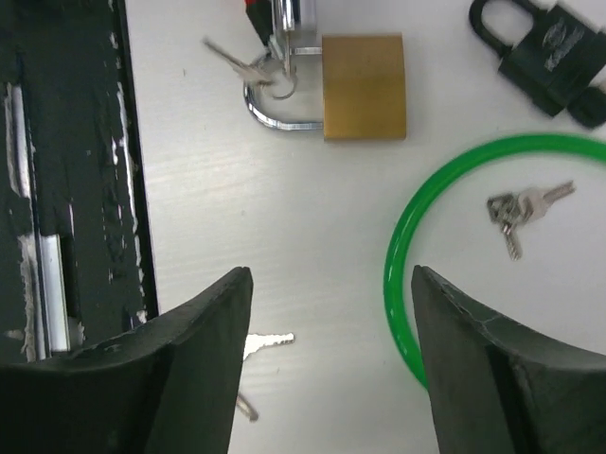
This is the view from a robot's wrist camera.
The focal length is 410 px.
Query: distance from camera to the spot at <148, 355>?
Result: 7.4 cm
Query: How far is the spot at <534, 89> away from the spot at <471, 131>?
Result: 4.4 cm
Query: I want to know how far the spot at <588, 52> is from the camera.
Result: 22.7 cm
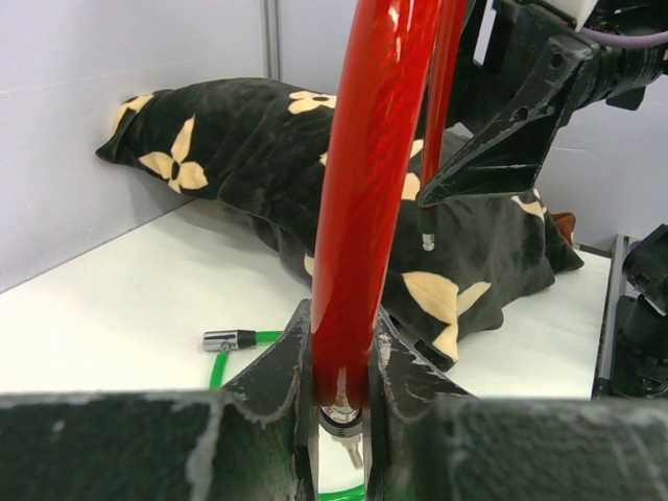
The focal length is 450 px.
Query: distance from camera to the spot at <219, 209>?
Result: 82.9 cm
Query: How far is the spot at <219, 209> away from the spot at <302, 269>?
Result: 28.2 cm
Query: I want to know how far the spot at <214, 217> is from the camera.
Result: 80.2 cm
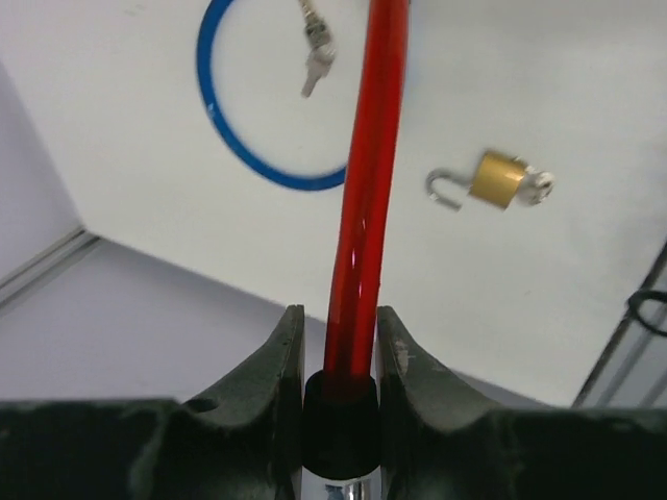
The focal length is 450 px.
Query: distance from camera to the spot at <624, 50>?
Result: 24.8 cm
Query: How far is the spot at <189, 45> away from the spot at <60, 80>?
Result: 21.3 cm
Query: I want to know how far the spot at <18, 353> is from the camera.
Result: 57.7 cm
